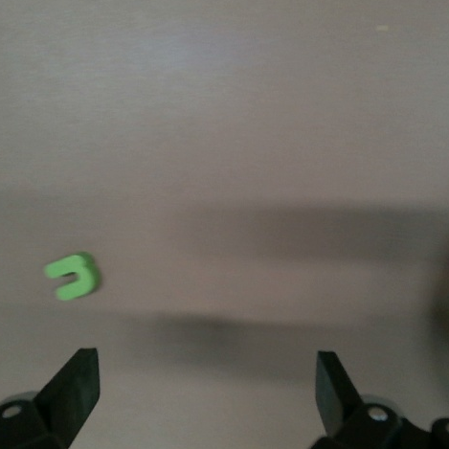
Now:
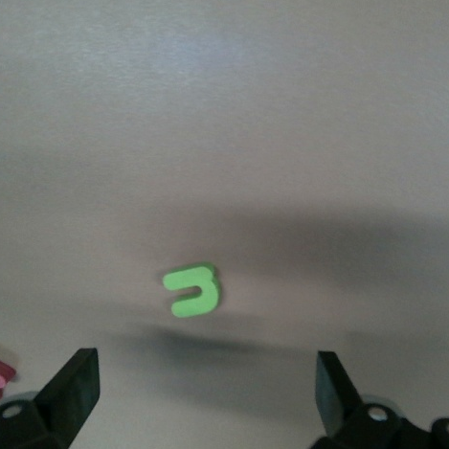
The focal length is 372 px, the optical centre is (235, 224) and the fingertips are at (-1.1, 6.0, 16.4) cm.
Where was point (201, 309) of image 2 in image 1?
[80, 291]
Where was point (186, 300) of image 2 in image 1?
[67, 285]
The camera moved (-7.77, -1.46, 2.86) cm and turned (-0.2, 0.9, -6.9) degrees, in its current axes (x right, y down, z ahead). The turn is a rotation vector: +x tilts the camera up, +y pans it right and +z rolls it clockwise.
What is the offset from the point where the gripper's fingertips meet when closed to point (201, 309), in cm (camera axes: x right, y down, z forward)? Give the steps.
Same point in image 1: (80, 291)
Lens distortion: small
Without the rotation = (80, 291) rotated by (0.2, -0.9, 6.9) degrees = (66, 271)
Disparity in x = 66 - 201 = -135 px
Pixels from centre = 66 - 235 = -169 px
Depth = (focal length * move right - pixels from centre * move ahead) / disparity = (372 * (-7.77) - (-169) * 2.86) / (-135) = (-2890.44 - (-483.34)) / (-135) = -2407.1 / (-135) = 17.8 cm
Right of the camera = (x - centre x) * depth / focal length = (201 - 235) * 17.8 / 372 = -1.6 cm
Down from the camera = (y - centre y) * depth / focal length = (309 - 224) * 17.8 / 372 = 4.1 cm
From the fingertips = (right, down, depth) - fingertips = (-1.6, 4.1, 17.8) - (-1.1, 6.0, 16.4) = (-0.5, -1.9, 1.4) cm
If I closed now, would that point be between the fingertips? no
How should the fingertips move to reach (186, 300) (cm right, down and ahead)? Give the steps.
Same point in image 1: (67, 285)
Lens distortion: small
Without the rotation = (67, 285) rotated by (0.2, -0.9, 6.9) degrees = (54, 263)
Disparity in x = 54 - 186 = -132 px
Pixels from centre = 54 - 235 = -181 px
Depth = (focal length * move right - pixels from centre * move ahead) / disparity = (372 * (-7.77) - (-181) * 2.86) / (-132) = (-2890.44 - (-517.66)) / (-132) = -2372.78 / (-132) = 18.0 cm
Right of the camera = (x - centre x) * depth / focal length = (186 - 235) * 18.0 / 372 = -2.4 cm
Down from the camera = (y - centre y) * depth / focal length = (300 - 224) * 18.0 / 372 = 3.7 cm
From the fingertips = (right, down, depth) - fingertips = (-2.4, 3.7, 18.0) - (-1.1, 6.0, 16.4) = (-1.3, -2.3, 1.6) cm
If I closed now, would that point be between the fingertips? no
